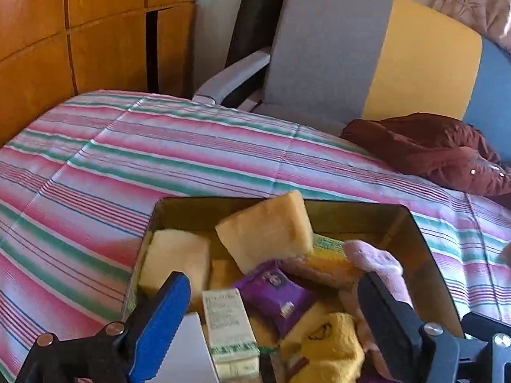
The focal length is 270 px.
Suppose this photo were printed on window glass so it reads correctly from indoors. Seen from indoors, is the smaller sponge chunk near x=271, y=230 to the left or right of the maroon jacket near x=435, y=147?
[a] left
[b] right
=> [a]
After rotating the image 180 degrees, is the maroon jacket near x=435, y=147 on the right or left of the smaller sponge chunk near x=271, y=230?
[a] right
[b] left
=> [b]
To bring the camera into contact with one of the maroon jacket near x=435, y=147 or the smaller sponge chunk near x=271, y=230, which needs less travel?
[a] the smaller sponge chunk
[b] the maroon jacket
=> [a]
